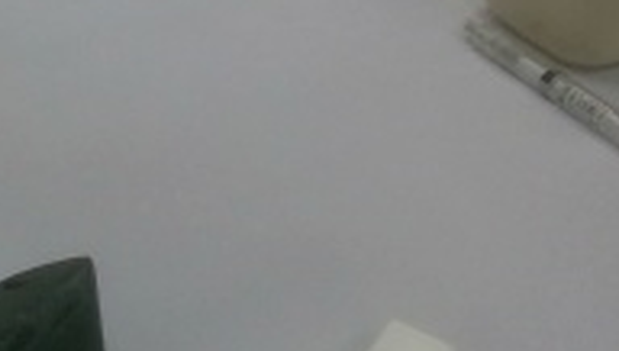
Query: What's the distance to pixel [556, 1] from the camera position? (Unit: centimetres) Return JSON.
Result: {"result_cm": 30.9}
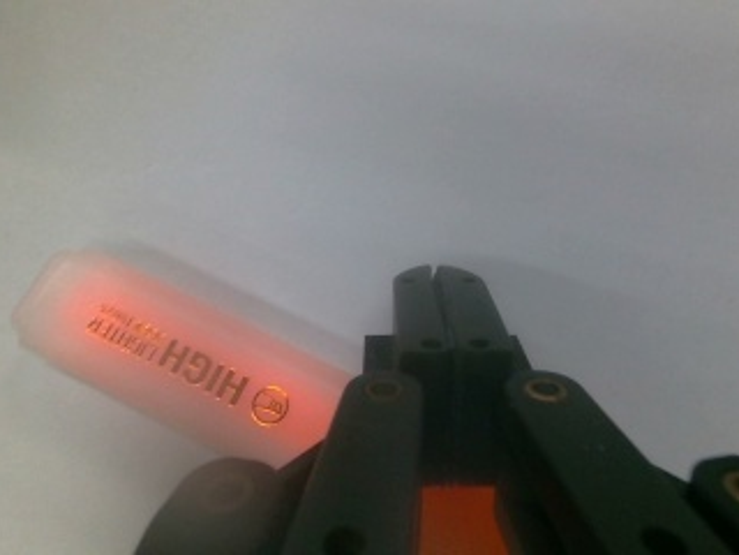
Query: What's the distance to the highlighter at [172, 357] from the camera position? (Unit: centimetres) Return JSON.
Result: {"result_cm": 11.7}
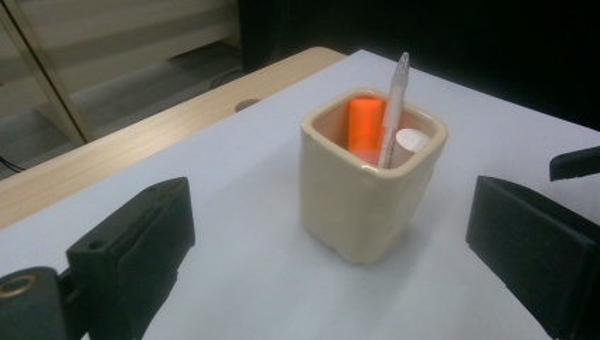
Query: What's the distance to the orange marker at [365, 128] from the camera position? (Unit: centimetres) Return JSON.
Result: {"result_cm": 23.8}
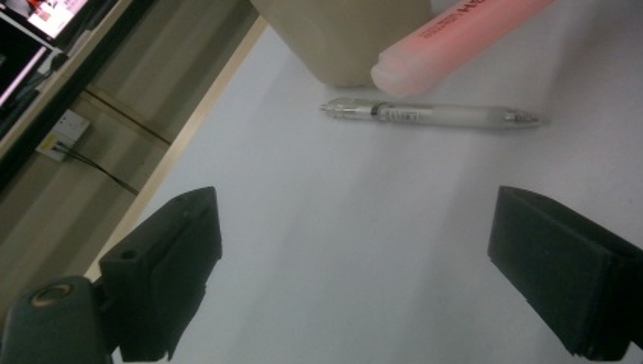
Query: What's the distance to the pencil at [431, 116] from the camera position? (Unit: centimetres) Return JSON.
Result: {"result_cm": 18.8}
